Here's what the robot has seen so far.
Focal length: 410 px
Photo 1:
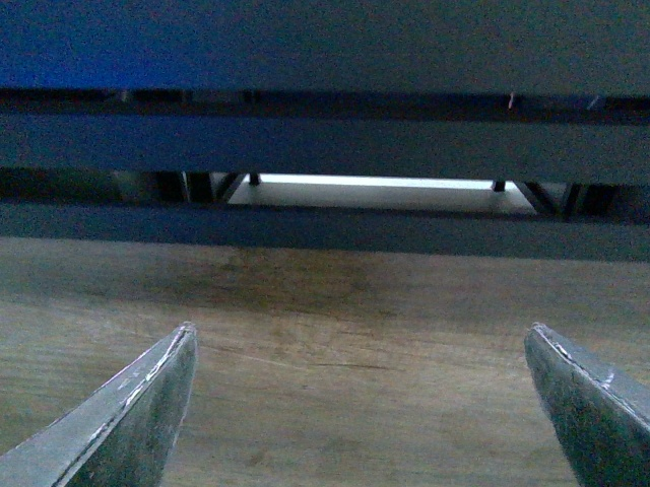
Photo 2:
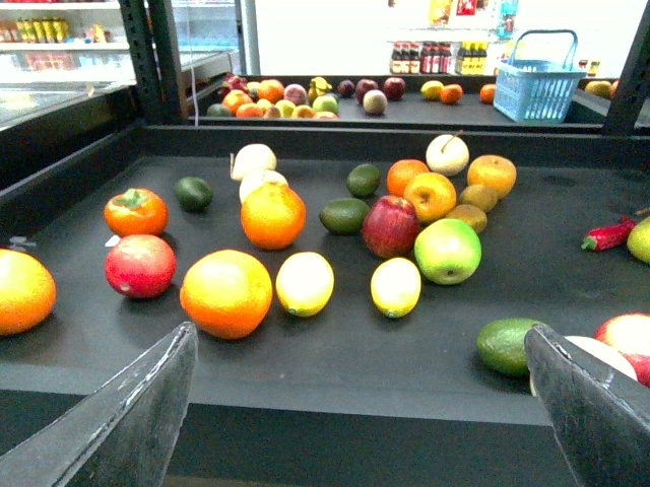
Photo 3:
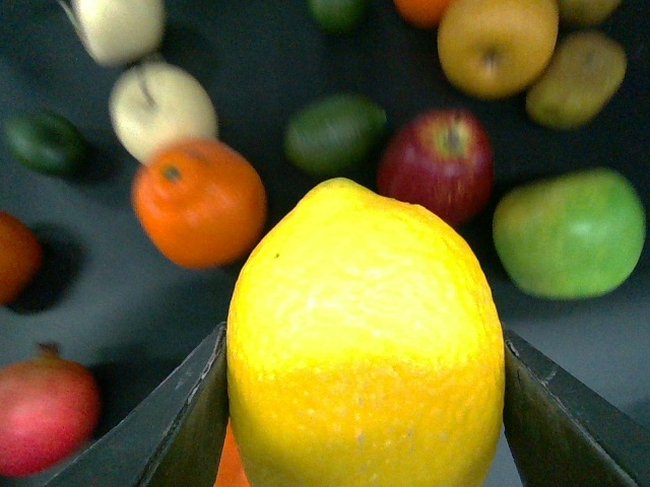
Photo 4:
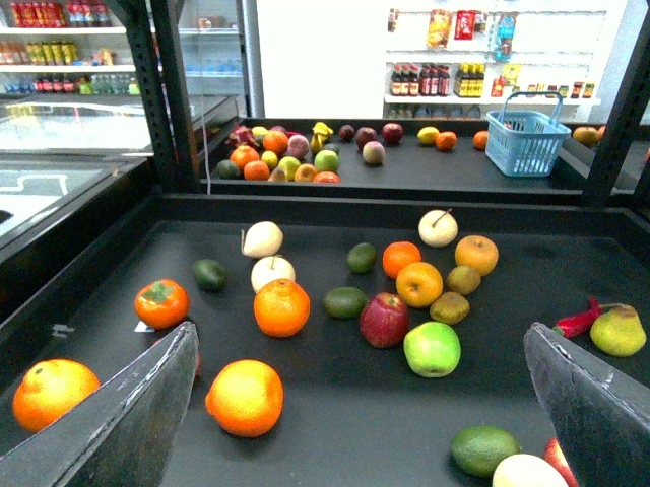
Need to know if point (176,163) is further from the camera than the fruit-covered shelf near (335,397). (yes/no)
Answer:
yes
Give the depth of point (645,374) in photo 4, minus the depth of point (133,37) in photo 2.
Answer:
-11.9 inches
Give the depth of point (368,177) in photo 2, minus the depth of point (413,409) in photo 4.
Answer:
8.4 inches
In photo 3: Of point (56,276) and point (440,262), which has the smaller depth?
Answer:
point (440,262)
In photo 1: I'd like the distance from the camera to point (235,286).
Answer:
12.4 inches
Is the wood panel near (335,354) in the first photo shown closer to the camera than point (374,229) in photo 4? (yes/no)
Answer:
yes
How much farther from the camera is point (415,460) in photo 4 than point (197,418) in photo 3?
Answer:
17.2 inches
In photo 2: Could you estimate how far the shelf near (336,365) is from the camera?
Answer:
16.7 inches
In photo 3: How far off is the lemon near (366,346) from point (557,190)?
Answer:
7.9 inches
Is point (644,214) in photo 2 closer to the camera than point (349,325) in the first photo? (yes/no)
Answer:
no
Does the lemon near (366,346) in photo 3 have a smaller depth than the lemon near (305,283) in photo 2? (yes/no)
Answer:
yes
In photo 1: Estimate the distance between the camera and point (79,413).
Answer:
2.7 inches
